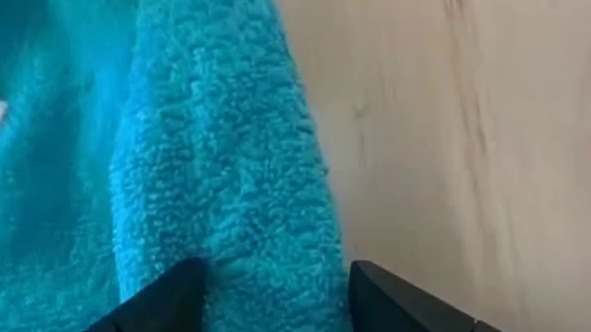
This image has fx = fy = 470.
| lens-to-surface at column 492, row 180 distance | 4.8 in. |
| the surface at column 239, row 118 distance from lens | 4.6 in. |
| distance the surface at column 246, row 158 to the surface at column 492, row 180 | 2.4 in. |
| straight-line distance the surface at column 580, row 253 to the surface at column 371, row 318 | 2.3 in. |
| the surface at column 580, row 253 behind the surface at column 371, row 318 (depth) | 1.0 in. |
